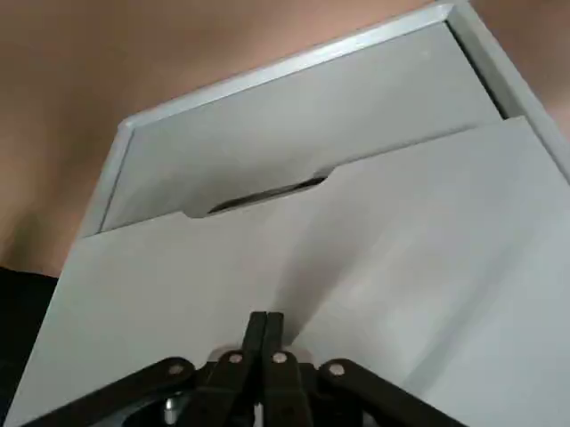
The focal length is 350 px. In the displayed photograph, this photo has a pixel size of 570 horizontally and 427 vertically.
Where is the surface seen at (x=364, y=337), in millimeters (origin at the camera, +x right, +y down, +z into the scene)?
(35, 53, 153)

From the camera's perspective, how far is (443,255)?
0.162 m

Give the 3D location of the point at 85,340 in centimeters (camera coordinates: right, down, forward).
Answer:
(-11.9, 7.2, 20.3)

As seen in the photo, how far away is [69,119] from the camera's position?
376 millimetres

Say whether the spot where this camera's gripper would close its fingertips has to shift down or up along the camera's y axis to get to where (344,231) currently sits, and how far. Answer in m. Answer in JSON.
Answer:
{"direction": "up", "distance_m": 0.043}

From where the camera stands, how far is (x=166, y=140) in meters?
0.337

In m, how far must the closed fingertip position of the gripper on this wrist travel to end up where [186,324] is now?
0.055

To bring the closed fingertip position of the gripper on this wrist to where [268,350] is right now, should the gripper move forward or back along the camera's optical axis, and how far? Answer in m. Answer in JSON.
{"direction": "back", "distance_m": 0.040}

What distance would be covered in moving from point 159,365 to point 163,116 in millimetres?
313

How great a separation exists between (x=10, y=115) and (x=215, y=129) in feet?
0.785

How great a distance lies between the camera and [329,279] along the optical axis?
0.174m

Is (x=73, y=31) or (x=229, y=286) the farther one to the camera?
(x=73, y=31)

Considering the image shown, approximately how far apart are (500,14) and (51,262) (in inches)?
29.95

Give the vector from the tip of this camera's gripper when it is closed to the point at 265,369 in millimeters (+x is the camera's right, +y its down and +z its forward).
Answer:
(2, -5, -53)

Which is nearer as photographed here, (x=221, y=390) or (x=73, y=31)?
(x=221, y=390)

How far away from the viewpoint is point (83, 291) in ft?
0.741

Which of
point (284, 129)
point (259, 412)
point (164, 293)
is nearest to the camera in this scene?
point (259, 412)

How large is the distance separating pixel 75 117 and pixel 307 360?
0.368 meters

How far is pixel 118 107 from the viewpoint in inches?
14.35

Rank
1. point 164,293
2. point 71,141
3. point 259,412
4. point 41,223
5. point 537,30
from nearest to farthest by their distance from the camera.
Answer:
point 259,412
point 164,293
point 537,30
point 71,141
point 41,223

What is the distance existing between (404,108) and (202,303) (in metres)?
0.188

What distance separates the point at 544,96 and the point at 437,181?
28.8 cm

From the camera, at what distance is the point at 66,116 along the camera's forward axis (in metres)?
0.372

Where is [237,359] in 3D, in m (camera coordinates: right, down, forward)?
(-0.015, 0.044, 0.108)

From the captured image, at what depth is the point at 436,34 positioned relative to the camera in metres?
0.276

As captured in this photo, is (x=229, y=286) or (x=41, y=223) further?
(x=41, y=223)

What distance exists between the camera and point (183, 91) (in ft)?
1.153
